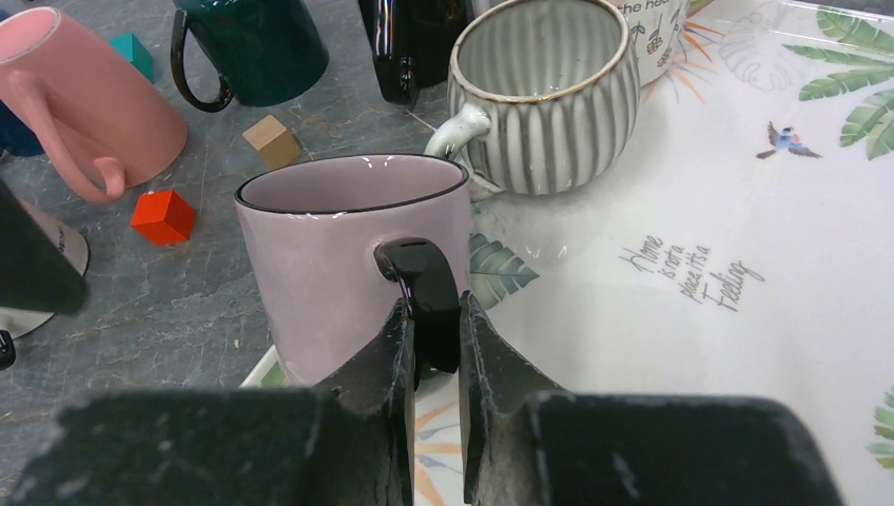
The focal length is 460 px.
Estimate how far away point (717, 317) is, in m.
0.215
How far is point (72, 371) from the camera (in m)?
0.272
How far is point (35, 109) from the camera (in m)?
0.273
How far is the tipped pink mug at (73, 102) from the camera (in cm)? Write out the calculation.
True size: about 7.9 cm
Endpoints: (36, 136), (125, 58)
Size in pixels = sqrt((125 - 36)^2 + (136 - 58)^2) = 118 px
Distance from the camera = focal length * true size / size in pixels = 460 * 7.9 / 118 = 30.8 cm
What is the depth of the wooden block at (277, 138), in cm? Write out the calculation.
True size: about 2.6 cm
Endpoints: (259, 155), (289, 129)
Size in pixels = sqrt((289 - 259)^2 + (155 - 129)^2) = 40 px
Distance from the camera = focal length * true size / size in pixels = 460 * 2.6 / 40 = 29.9 cm
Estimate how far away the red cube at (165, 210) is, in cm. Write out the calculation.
True size: about 3.8 cm
Endpoints: (155, 243), (173, 190)
Size in pixels = sqrt((173 - 155)^2 + (243 - 190)^2) = 56 px
Distance from the camera = focal length * true size / size in pixels = 460 * 3.8 / 56 = 31.2 cm
